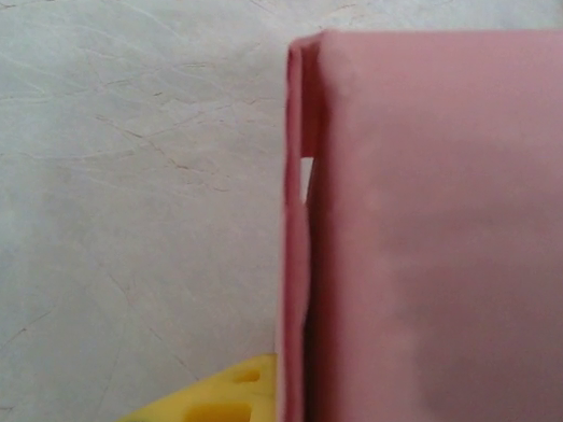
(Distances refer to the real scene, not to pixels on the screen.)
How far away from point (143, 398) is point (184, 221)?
0.170 ft

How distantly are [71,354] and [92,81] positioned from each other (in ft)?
0.296

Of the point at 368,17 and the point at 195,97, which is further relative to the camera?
the point at 368,17

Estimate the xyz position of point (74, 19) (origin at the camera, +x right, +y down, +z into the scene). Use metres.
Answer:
(-0.075, -0.069, 0.155)

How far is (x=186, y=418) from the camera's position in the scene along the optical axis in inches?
2.67

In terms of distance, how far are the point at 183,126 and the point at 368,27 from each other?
91 millimetres

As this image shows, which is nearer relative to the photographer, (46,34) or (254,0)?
(46,34)

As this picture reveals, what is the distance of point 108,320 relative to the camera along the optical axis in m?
0.118

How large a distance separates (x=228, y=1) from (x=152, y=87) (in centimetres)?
5.2

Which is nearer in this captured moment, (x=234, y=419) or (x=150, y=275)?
(x=234, y=419)

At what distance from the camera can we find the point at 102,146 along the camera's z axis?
5.42 inches

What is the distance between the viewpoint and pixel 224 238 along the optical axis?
133mm

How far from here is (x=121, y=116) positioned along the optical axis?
0.143 m

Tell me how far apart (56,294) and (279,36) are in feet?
0.400

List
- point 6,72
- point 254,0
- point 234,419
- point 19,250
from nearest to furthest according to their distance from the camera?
point 234,419 → point 19,250 → point 6,72 → point 254,0

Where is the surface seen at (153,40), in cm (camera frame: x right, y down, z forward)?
(-4.7, -6.3, 15.7)

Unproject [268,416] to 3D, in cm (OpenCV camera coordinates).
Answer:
(-0.2, 3.2, 6.5)

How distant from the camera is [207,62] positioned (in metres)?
0.157

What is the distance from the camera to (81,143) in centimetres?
13.7

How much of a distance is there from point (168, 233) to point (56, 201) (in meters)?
0.035

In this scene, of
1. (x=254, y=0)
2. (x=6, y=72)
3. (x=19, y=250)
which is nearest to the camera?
(x=19, y=250)

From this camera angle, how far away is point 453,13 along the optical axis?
191 mm

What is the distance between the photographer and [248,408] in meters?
0.068
